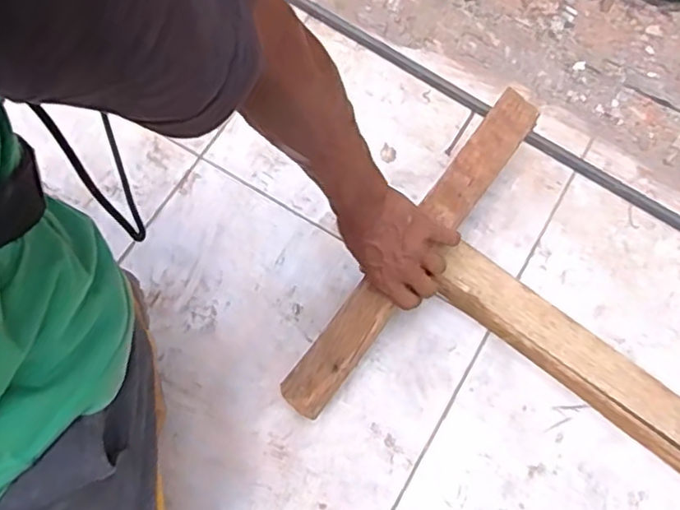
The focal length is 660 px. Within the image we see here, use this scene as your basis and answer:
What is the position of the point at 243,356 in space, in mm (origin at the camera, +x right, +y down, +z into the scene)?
(-106, 112, 722)

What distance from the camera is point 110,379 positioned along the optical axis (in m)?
0.430

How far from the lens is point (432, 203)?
2.194 feet

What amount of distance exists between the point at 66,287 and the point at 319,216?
0.415 metres

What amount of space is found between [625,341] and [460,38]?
1.448ft

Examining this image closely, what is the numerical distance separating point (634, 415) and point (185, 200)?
55.2 centimetres

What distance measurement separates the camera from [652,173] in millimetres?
821

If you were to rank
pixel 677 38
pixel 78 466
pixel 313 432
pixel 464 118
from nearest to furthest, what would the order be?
pixel 78 466 < pixel 313 432 < pixel 464 118 < pixel 677 38

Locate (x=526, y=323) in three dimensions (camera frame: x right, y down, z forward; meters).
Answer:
(0.202, 0.074, 0.708)

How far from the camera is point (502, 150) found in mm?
679

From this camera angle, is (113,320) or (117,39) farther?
(113,320)

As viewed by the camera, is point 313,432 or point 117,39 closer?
point 117,39

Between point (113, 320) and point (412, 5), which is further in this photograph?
point (412, 5)

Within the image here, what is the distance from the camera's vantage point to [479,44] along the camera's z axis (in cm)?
87.4

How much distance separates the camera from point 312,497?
0.680 m

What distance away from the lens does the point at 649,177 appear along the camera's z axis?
819 millimetres

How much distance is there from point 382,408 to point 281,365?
0.119m

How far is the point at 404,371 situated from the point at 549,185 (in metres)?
0.298

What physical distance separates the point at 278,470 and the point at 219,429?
0.246 feet

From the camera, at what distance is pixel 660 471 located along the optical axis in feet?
2.298

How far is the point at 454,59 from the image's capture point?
86.2 centimetres

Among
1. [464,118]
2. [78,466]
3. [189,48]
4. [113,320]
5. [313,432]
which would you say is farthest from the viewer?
[464,118]

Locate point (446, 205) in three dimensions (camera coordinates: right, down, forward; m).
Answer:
(0.109, -0.051, 0.670)
